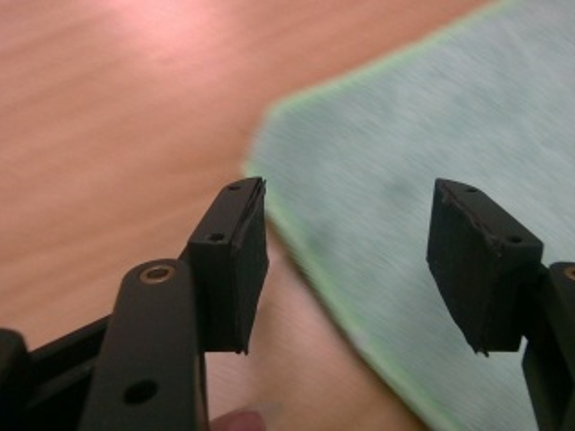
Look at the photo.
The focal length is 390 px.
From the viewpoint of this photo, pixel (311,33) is 18.0 centimetres away.
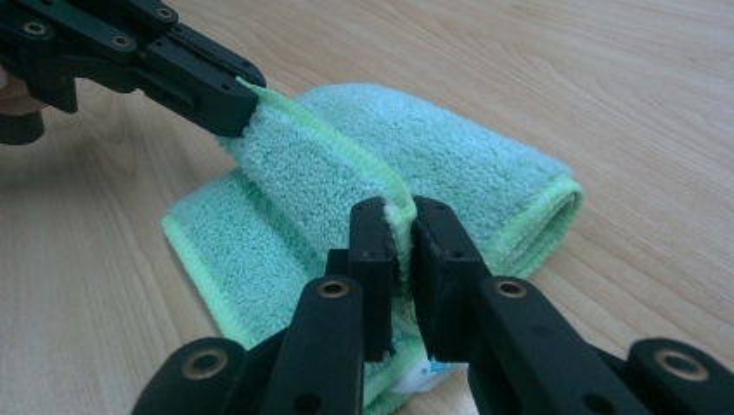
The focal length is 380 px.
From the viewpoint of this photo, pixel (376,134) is 15.6 centimetres away.
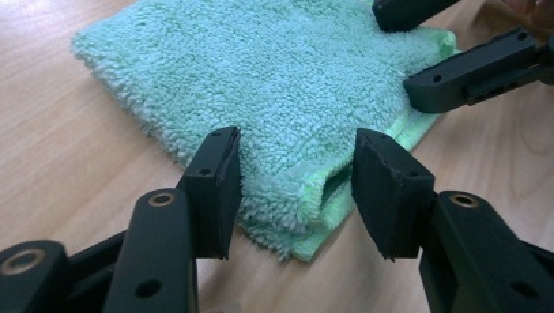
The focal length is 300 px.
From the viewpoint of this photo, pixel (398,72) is 12.7 centimetres away.
